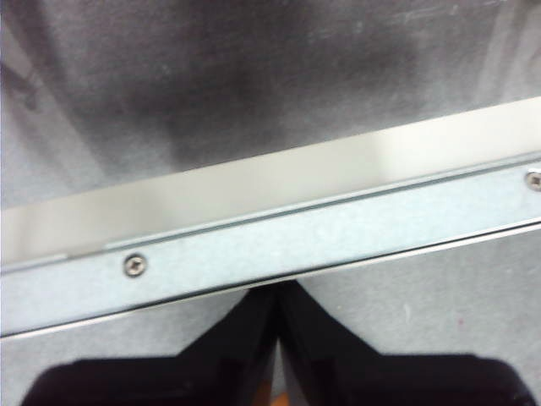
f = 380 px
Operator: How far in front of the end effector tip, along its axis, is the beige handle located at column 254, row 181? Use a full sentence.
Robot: Counting only the direction the gripper points, the beige handle located at column 254, row 181 is ahead of the jaw tips by 3.0 centimeters.
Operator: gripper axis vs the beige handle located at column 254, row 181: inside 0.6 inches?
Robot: no
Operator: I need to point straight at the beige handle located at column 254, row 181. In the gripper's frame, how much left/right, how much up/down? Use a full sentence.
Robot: It's 0.9 centimeters left and 2.9 centimeters up in the gripper's frame.
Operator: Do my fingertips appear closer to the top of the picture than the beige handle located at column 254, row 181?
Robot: No.
